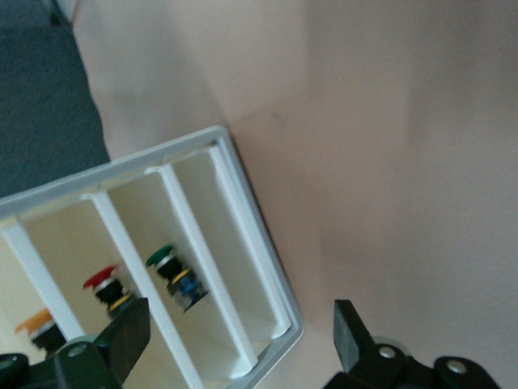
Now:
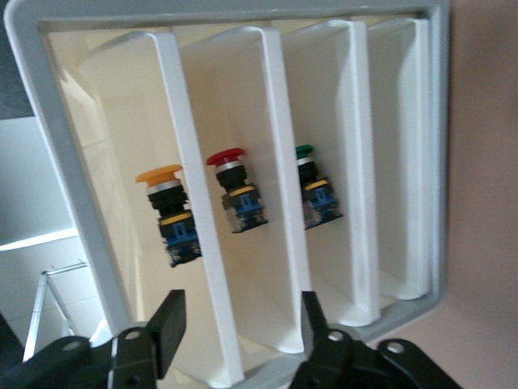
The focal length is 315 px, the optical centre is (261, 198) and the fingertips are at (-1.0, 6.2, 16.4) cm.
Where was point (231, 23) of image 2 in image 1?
[67, 197]
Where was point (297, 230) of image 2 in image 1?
[165, 322]
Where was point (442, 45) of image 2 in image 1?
[233, 158]
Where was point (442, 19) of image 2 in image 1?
[226, 143]
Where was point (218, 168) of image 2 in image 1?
[96, 289]
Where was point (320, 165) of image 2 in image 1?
[181, 257]
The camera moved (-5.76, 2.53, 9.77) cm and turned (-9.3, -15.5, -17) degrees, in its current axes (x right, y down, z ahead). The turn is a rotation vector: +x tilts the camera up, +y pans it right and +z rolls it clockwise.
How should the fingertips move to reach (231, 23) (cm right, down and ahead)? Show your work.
In image 1: (67, 197)
Lens distortion: small
With the camera's turn undone = (67, 197) rotated by (9.3, 15.5, 17) degrees = (181, 109)
Disparity in y = 109 − 23 = 86 px
Pixels from centre = 109 − 198 = -89 px
Depth = (focal length × move down − pixels from centre × move ahead) / disparity = (315 × 2.53 − (-89) × 9.77) / 86 = (796.95 − (-869.53)) / 86 = 1666.48 / 86 = 19.4 cm
Right of the camera = (x − centre x) × depth / focal length = (231 − 261) × 19.4 / 315 = -1.8 cm
Down from the camera = (y − centre y) × depth / focal length = (23 − 198) × 19.4 / 315 = -10.8 cm
From the fingertips = (right, down, depth) − fingertips = (-1.8, -10.8, 19.4) − (-1.0, 6.2, 16.4) = (-0.8, -17.0, 3.0) cm
Is that point where the fingertips would close? no
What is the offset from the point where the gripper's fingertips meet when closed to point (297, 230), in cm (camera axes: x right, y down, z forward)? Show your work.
In image 1: (165, 322)
Lens distortion: small
With the camera's turn undone = (165, 322) rotated by (9.3, 15.5, 17) degrees = (233, 244)
Disparity in x = 233 − 297 = -64 px
Pixels from centre = 233 − 261 = -28 px
Depth = (focal length × move right − pixels from centre × move ahead) / disparity = (315 × (-5.76) − (-28) × 9.77) / (-64) = (-1814.4 − (-273.56)) / (-64) = -1540.84 / (-64) = 24.1 cm
Right of the camera = (x − centre x) × depth / focal length = (297 − 261) × 24.1 / 315 = 2.8 cm
Down from the camera = (y − centre y) × depth / focal length = (230 − 198) × 24.1 / 315 = 2.4 cm
From the fingertips = (right, down, depth) − fingertips = (2.8, 2.4, 24.1) − (-1.0, 6.2, 16.4) = (3.8, -3.8, 7.7) cm
Is that point where the fingertips would close? no
